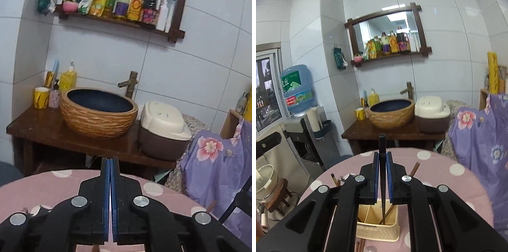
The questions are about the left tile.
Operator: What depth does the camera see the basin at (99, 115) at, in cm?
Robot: 79.8 centimeters
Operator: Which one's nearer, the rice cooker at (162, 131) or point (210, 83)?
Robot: the rice cooker at (162, 131)
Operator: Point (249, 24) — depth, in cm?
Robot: 103.2 centimeters
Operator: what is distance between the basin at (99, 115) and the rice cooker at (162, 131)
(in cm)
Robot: 26.1 centimeters
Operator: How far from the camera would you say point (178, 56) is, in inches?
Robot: 44.3 inches
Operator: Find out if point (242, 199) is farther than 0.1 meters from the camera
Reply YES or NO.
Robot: YES
